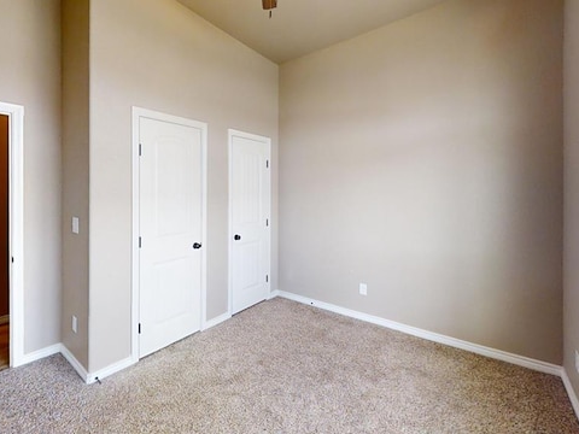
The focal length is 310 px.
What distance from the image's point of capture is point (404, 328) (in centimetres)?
322

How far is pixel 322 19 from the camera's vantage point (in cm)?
315

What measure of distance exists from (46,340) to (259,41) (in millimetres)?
3698

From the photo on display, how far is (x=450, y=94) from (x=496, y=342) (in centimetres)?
224

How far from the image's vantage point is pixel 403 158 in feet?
10.4

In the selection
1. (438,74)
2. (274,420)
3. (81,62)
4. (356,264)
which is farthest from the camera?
(356,264)

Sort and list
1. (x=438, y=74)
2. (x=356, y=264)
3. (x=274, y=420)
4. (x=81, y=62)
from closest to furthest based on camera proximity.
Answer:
(x=274, y=420) < (x=81, y=62) < (x=438, y=74) < (x=356, y=264)

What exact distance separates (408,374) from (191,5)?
3778 millimetres

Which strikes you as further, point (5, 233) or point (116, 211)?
point (5, 233)

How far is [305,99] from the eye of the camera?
3922 mm

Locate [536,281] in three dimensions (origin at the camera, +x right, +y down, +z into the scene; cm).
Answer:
(197, 52, 254)

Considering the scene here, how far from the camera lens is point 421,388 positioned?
2.28 m

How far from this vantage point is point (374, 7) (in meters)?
2.96

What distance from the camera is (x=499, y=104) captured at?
2641 millimetres

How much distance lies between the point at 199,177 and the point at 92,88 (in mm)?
1167

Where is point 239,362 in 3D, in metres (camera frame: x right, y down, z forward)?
(-0.43, 1.23, 2.61)

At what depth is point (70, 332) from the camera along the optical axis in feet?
8.40

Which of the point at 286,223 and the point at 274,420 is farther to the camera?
the point at 286,223

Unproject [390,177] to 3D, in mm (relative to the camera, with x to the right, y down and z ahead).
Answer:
(1047, -409, 3266)

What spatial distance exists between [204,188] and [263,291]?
1.63 metres

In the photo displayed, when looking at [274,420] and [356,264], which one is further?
[356,264]

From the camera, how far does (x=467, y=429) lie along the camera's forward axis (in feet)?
6.21

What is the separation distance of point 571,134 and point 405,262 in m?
1.63
